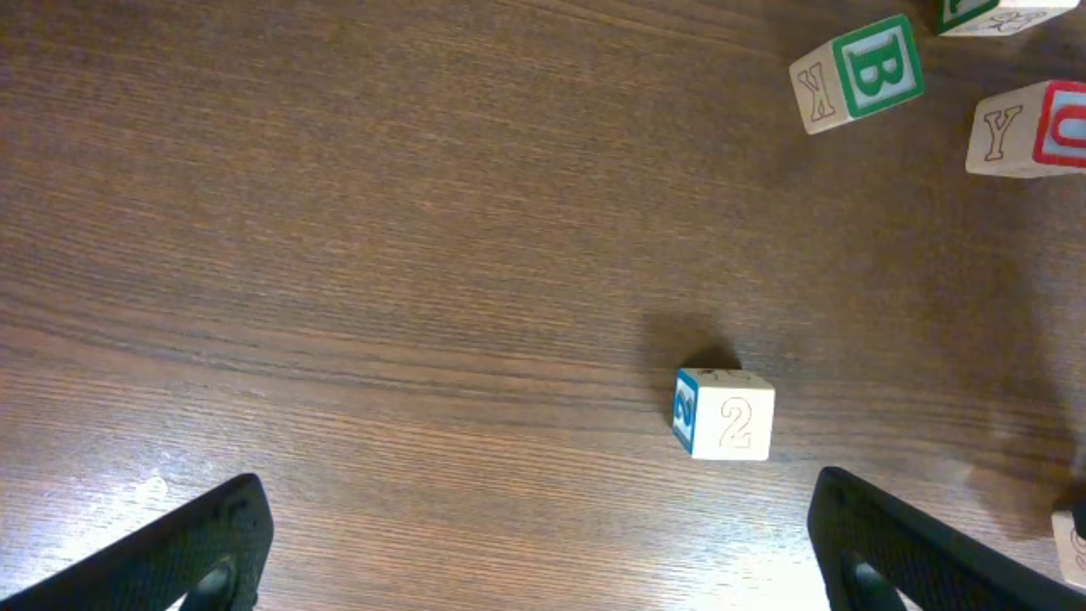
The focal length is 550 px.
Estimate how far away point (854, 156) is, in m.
0.232
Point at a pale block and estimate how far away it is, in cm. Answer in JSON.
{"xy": [725, 416], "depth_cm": 21.1}
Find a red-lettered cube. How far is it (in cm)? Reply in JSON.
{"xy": [1035, 131], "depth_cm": 20.4}
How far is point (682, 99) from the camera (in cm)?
22.6
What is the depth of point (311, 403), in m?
0.234
